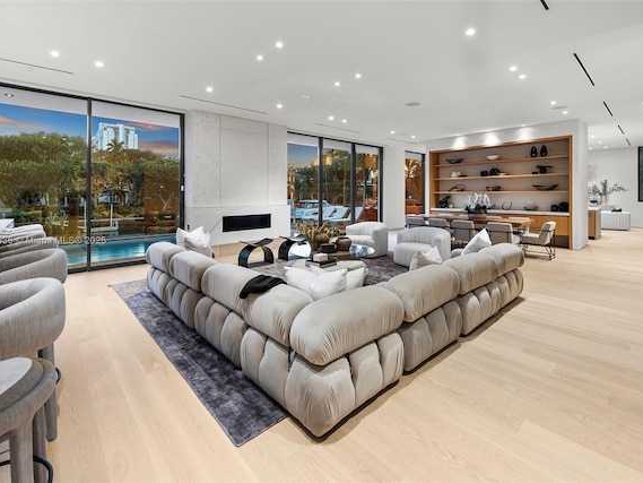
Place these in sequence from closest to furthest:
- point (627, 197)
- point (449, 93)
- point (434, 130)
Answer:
point (449, 93) < point (434, 130) < point (627, 197)

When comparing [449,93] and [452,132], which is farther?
[452,132]

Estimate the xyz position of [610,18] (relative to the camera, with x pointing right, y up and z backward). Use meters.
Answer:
(2.90, 2.23, -3.40)

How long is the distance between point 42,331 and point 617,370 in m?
3.55

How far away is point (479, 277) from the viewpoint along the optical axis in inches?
123

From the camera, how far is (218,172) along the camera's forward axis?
7253 mm

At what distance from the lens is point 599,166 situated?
1270 centimetres

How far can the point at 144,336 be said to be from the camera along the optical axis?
321cm

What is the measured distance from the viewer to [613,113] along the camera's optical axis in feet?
23.7

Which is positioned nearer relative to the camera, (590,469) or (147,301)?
(590,469)

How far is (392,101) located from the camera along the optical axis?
6262 millimetres

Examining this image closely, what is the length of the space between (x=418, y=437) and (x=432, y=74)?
4728 millimetres

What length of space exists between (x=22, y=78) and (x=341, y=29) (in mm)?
4805

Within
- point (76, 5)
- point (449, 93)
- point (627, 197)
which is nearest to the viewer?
point (76, 5)

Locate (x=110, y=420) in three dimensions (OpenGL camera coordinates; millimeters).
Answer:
(-1252, -1057, -2026)

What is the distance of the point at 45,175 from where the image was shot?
563 cm

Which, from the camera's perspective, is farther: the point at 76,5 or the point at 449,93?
the point at 449,93

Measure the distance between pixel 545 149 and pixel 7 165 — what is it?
11019mm

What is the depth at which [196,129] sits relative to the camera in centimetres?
686

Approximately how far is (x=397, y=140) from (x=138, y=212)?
24.6 ft

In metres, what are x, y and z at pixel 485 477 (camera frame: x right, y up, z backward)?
(0.77, -1.10, -1.59)

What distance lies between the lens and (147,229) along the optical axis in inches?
269

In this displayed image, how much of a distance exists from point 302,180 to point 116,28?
6125 mm
